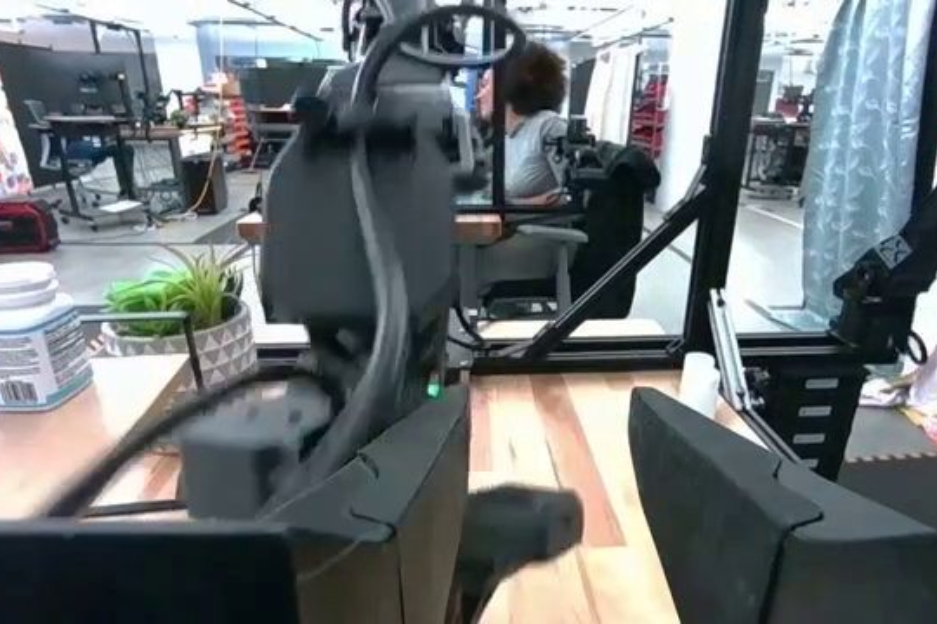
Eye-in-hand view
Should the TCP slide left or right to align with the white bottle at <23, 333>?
Left.

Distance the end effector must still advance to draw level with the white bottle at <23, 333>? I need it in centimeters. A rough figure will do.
20 centimeters.

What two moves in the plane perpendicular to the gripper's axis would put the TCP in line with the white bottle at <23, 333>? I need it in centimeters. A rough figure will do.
29 centimeters to the left / 6 centimeters down.

